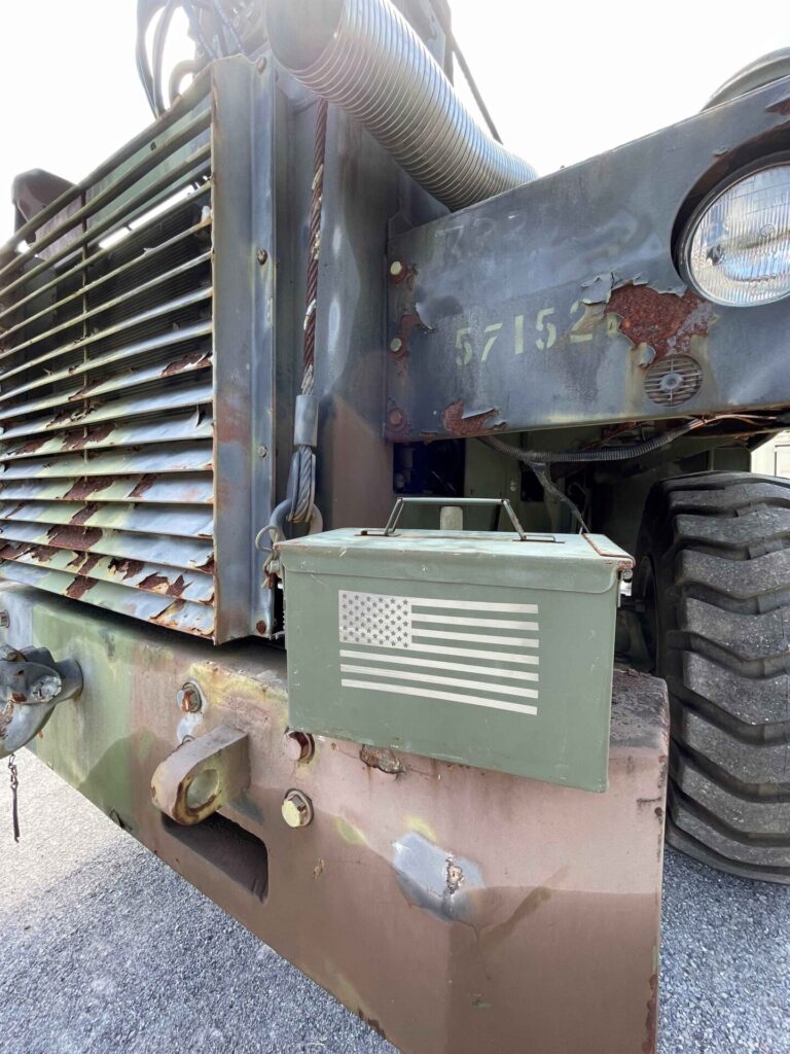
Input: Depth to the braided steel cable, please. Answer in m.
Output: 0.753
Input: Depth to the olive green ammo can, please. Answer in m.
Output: 0.511
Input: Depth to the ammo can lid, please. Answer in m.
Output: 0.493
